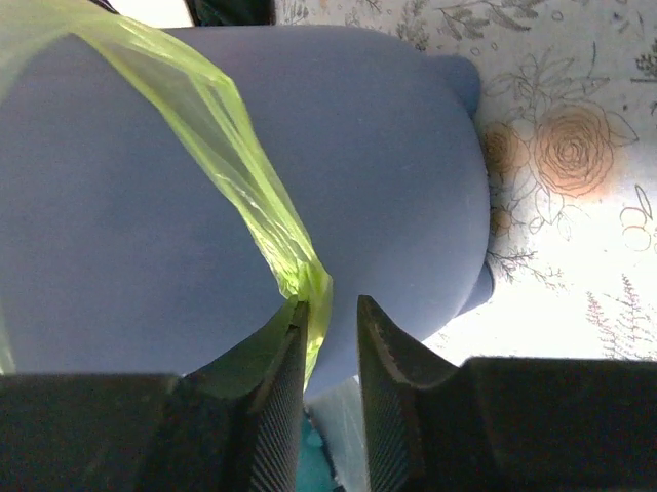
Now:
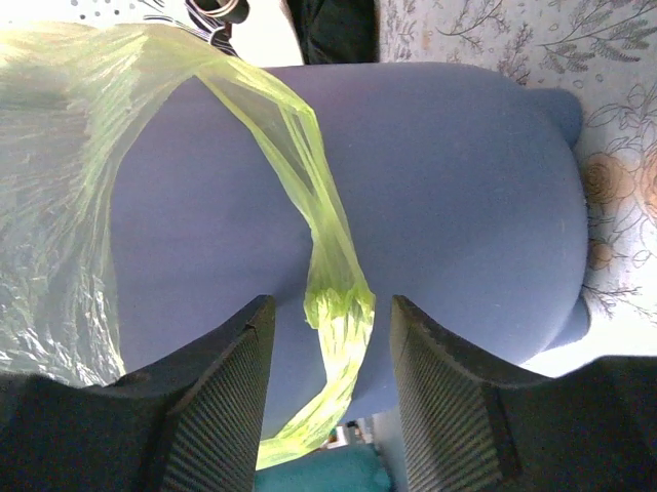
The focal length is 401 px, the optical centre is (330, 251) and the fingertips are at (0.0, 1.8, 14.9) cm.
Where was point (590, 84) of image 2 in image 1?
[486, 52]
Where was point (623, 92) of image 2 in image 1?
[516, 62]
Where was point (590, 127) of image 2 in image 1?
[488, 96]
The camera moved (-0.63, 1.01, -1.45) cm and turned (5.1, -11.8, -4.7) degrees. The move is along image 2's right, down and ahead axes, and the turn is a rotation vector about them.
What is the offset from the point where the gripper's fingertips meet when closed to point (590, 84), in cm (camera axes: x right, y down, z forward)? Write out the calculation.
Same point in image 1: (486, 52)
Lens distortion: small
Without the rotation = (486, 52) rotated by (-5.1, 11.8, 4.7) degrees = (598, 93)
Disparity in y = 93 - 84 = 9 px, too small to triangulate
Estimated depth: about 19.7 cm
Right of the camera: about 13.0 cm
Down from the camera: about -8.4 cm
From the fingertips = (right, down, depth) - fingertips = (13.0, -8.4, 19.7) - (0.0, 1.8, 14.9) = (13.0, -10.2, 4.8) cm
Is that point where the fingertips would close? no
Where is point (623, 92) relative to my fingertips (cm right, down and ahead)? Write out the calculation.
Same point in image 1: (516, 62)
Lens distortion: small
Without the rotation = (516, 62) rotated by (-5.1, 11.8, 4.7) degrees = (634, 103)
Disparity in x = 634 - 623 = 11 px
Pixels from centre = 634 - 330 = 304 px
Depth = (focal length * move right - pixels from centre * move ahead) / disparity = (401 * (-0.63) - 304 * (-1.45)) / 11 = (-252.63 - (-440.8)) / 11 = 188.17 / 11 = 17.1 cm
Right of the camera: about 12.8 cm
Down from the camera: about -6.9 cm
From the fingertips = (right, down, depth) - fingertips = (12.8, -6.9, 17.1) - (0.0, 1.8, 14.9) = (12.8, -8.7, 2.2) cm
Is that point where the fingertips would close? no
